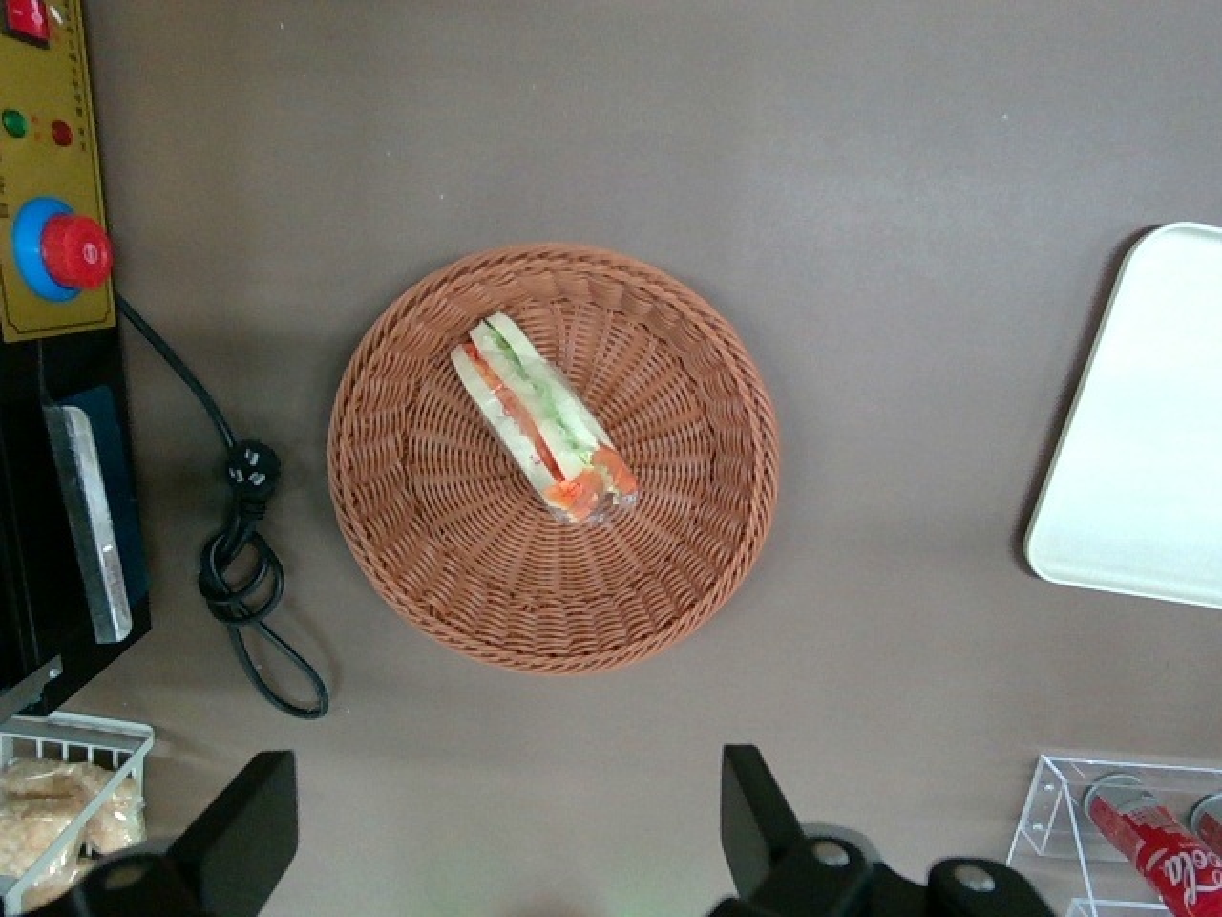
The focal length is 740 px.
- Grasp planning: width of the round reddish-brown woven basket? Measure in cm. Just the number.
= 29.2
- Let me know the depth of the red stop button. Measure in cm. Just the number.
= 41.1
